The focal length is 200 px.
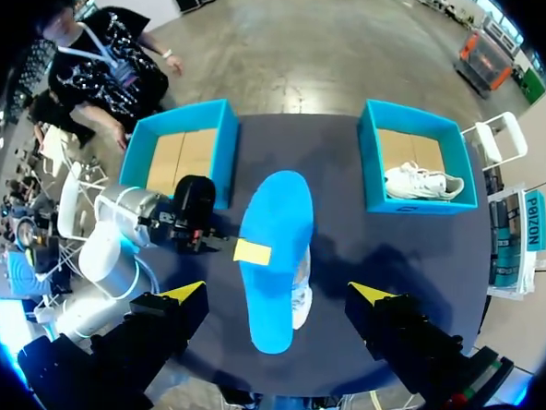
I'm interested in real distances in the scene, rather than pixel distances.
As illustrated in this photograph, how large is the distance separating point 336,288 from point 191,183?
0.46m

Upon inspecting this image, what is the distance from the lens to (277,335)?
21.9cm

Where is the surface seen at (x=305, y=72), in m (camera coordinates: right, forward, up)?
(0.318, 1.612, 1.342)

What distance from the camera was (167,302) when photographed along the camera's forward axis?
0.07 meters

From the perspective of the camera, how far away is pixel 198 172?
0.61 metres

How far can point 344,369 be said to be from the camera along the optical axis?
1.374 feet

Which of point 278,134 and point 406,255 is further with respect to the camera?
point 278,134

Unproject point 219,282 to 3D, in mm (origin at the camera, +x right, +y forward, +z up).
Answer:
(-163, 533, -228)

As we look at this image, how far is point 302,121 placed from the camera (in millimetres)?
606

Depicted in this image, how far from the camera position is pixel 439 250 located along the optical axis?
1.498 ft

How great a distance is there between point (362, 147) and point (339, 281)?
0.41 meters

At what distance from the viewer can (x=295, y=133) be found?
0.60 meters

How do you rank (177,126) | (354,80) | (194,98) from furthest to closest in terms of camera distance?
(194,98) > (354,80) > (177,126)

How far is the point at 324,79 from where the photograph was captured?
1.57m

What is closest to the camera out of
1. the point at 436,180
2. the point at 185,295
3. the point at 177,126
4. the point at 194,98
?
the point at 185,295

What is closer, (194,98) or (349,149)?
(349,149)

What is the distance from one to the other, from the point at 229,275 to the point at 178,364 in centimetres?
46.0

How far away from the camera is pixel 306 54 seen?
1679 millimetres

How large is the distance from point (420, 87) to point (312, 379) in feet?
8.89

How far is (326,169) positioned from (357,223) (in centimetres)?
18.4

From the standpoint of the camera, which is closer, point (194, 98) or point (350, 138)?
point (350, 138)

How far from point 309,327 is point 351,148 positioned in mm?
561

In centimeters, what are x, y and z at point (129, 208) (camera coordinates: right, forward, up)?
(-22.3, 24.2, -0.2)
